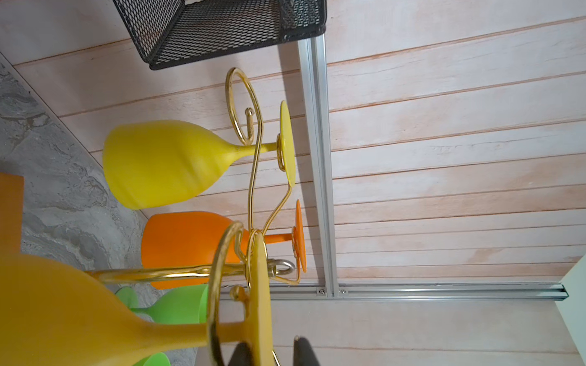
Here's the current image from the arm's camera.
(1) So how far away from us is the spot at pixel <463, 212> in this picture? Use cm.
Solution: 58.2
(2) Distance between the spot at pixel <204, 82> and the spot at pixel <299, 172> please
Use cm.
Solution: 21.6
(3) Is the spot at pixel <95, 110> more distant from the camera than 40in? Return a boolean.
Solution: False
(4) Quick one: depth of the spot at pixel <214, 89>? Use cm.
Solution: 37.7
